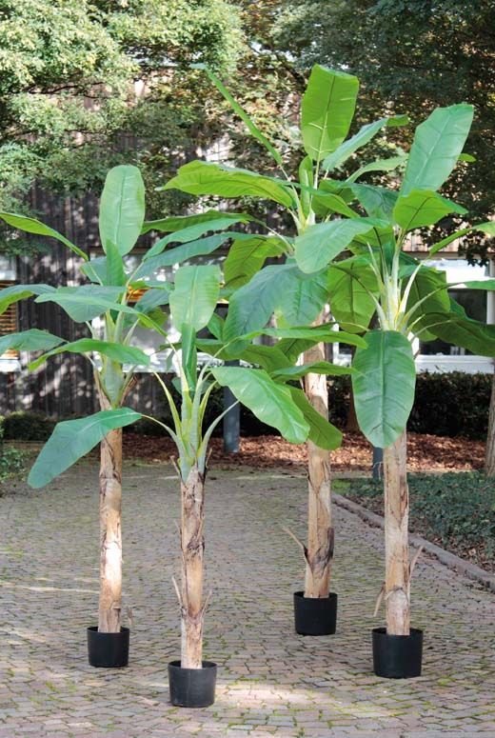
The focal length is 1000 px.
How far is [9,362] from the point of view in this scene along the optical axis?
2005cm

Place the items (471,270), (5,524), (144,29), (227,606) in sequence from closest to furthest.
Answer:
(227,606)
(5,524)
(144,29)
(471,270)

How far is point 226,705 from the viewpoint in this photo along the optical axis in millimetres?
5070

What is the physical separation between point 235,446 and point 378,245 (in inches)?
460

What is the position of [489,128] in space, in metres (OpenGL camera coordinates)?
(2.87, 2.85, -11.88)

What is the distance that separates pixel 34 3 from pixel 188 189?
7.29m

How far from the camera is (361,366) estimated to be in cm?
497

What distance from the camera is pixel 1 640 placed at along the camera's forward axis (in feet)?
20.7

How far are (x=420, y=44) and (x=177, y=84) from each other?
458 centimetres

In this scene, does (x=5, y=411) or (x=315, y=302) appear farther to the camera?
(x=5, y=411)

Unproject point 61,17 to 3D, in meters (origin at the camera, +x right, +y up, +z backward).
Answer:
(-2.24, 4.22, -12.07)

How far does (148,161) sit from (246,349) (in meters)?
11.0

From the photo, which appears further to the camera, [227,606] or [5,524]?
[5,524]

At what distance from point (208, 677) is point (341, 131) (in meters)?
3.15

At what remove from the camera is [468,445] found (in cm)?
1775

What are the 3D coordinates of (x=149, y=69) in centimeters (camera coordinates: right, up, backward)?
(-142, 437, -1463)

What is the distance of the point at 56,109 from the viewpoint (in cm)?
1272

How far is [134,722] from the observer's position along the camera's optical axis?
15.7 ft

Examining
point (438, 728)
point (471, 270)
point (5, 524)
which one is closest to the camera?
point (438, 728)

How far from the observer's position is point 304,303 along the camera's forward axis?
5.32 metres

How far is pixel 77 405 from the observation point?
20016 mm

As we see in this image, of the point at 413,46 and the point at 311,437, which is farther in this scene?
the point at 413,46

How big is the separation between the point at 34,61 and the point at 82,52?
68cm
